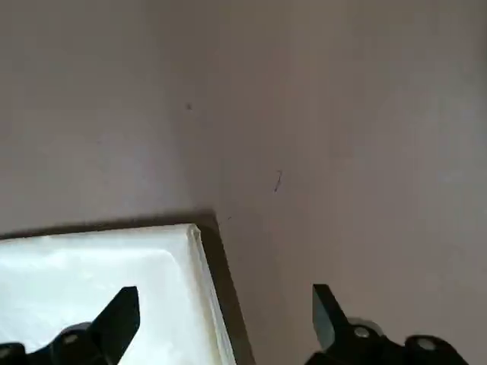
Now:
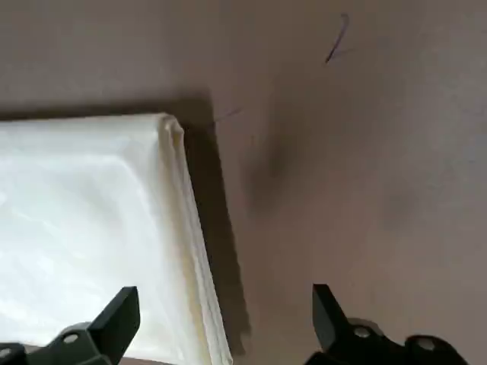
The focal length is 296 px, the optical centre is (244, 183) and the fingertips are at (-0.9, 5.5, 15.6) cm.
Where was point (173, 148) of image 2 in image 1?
[195, 241]
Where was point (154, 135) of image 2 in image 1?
[185, 236]
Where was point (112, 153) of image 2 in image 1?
[157, 247]
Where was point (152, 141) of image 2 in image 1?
[184, 239]
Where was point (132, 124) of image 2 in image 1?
[169, 230]
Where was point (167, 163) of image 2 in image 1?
[193, 250]
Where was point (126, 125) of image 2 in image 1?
[165, 231]
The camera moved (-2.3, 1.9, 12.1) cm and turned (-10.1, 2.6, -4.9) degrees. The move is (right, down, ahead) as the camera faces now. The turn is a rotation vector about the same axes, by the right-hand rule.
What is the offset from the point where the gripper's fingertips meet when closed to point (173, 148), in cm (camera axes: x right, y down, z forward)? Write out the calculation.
In image 1: (195, 241)
Lens distortion: small
Corrected for the turn = (195, 241) rotated by (10.1, -2.6, 4.9) degrees = (180, 184)
Parallax in y = 184 - 148 = 36 px
Pixels from centre = 184 - 183 = 1 px
Depth = (focal length · move down - pixels from centre · move ahead) / parallax = (296 · 1.9 - 1 · 12.1) / 36 = (562.4 - 12.1) / 36 = 550.3 / 36 = 15.3 cm
Right of the camera = (x - centre x) · depth / focal length = (173 - 244) · 15.3 / 296 = -3.7 cm
Down from the camera = (y - centre y) · depth / focal length = (148 - 183) · 15.3 / 296 = -1.8 cm
Offset = (right, down, depth) - fingertips = (-3.7, -1.8, 15.3) - (-0.9, 5.5, 15.6) = (-2.8, -7.3, -0.3) cm
Between the fingers? no
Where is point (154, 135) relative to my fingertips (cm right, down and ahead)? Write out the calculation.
In image 1: (185, 236)
Lens distortion: small
Corrected for the turn = (185, 236) rotated by (10.1, -2.6, 4.9) degrees = (170, 178)
Parallax in y = 178 - 135 = 43 px
Pixels from centre = 178 - 183 = -5 px
Depth = (focal length · move down - pixels from centre · move ahead) / parallax = (296 · 1.9 - (-5) · 12.1) / 43 = (562.4 - (-60.5)) / 43 = 622.9 / 43 = 14.5 cm
Right of the camera = (x - centre x) · depth / focal length = (154 - 244) · 14.5 / 296 = -4.4 cm
Down from the camera = (y - centre y) · depth / focal length = (135 - 183) · 14.5 / 296 = -2.4 cm
Offset = (right, down, depth) - fingertips = (-4.4, -2.4, 14.5) - (-0.9, 5.5, 15.6) = (-3.5, -7.9, -1.1) cm
Between the fingers? no
